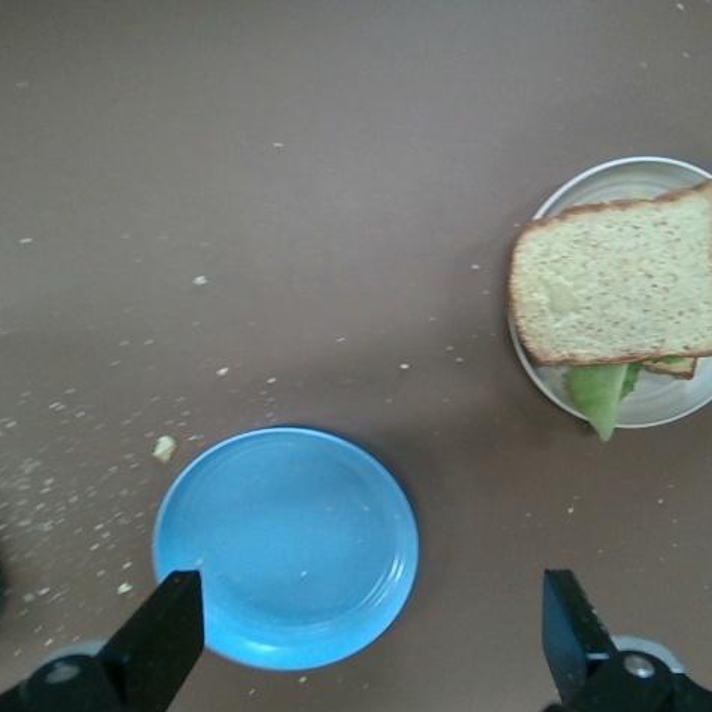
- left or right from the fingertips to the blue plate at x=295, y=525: Left.
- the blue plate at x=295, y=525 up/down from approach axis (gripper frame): Down: 9.0cm.
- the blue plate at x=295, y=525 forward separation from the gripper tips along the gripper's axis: 28.2cm.
